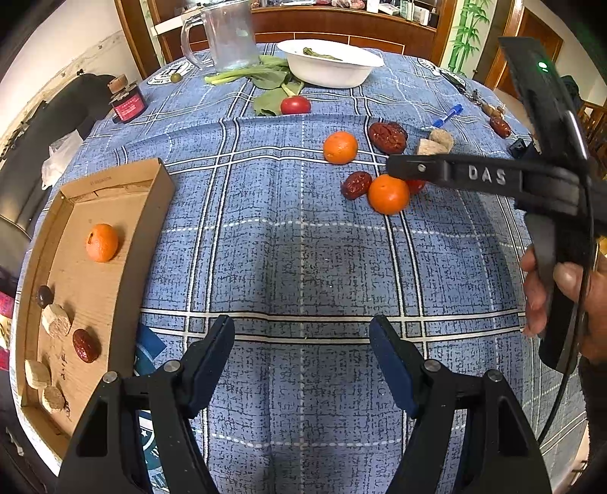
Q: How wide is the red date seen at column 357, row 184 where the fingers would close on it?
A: Somewhere near 1.9 centimetres.
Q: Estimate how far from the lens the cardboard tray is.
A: Around 15.4 centimetres.
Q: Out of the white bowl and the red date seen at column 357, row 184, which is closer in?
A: Closer: the red date
